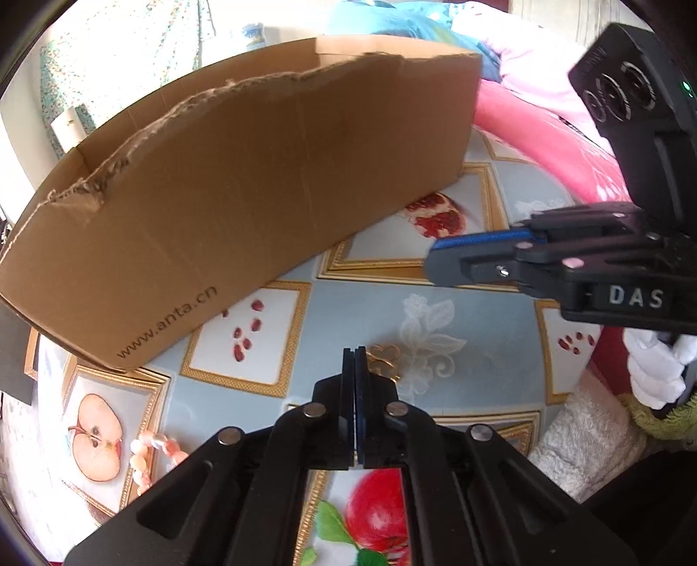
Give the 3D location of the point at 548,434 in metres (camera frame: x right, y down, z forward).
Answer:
(0.107, 0.075, 0.099)

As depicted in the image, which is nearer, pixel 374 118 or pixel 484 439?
pixel 484 439

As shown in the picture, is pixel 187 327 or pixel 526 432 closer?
pixel 526 432

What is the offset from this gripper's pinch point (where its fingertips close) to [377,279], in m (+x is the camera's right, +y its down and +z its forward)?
(0.017, -0.043, 0.025)

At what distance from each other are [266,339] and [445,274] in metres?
0.10

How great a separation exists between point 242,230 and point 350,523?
14.4 centimetres

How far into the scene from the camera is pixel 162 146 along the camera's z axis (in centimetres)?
6.4

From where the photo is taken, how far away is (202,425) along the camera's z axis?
0.369 ft

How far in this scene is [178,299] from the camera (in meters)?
0.12

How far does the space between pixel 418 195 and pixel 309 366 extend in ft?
0.46

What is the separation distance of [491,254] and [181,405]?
17.2 centimetres

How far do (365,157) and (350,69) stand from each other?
0.05 meters

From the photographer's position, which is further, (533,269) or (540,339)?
(540,339)

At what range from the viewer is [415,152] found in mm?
146

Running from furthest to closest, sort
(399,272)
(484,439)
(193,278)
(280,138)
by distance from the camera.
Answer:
(399,272)
(193,278)
(280,138)
(484,439)

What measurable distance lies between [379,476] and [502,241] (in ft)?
0.38

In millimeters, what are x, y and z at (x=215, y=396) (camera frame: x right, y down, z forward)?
(-70, 54, 121)

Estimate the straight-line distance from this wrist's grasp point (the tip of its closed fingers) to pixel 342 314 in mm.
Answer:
28

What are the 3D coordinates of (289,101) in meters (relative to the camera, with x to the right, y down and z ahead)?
(-0.023, -0.073, 0.081)

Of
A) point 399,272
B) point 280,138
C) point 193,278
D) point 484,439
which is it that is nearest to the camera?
point 484,439

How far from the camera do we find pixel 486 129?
26.0cm

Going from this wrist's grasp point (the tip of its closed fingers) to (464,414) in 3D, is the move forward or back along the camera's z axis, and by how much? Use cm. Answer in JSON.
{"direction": "back", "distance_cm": 1.9}

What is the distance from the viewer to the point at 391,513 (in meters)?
0.09

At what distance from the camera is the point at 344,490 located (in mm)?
96

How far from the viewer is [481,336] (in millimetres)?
133

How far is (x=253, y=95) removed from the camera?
2.79 inches

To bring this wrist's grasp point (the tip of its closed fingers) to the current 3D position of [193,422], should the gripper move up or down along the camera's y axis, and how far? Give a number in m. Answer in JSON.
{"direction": "down", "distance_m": 0.034}
